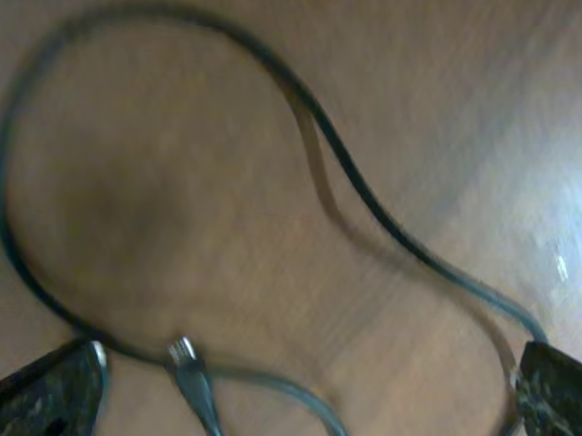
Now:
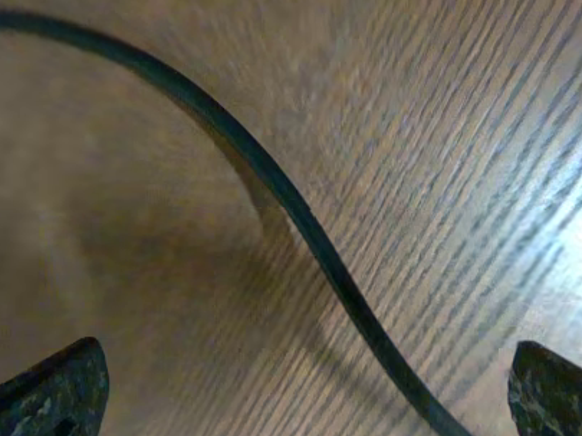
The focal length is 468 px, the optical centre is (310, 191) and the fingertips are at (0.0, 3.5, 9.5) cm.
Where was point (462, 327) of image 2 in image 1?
[427, 191]
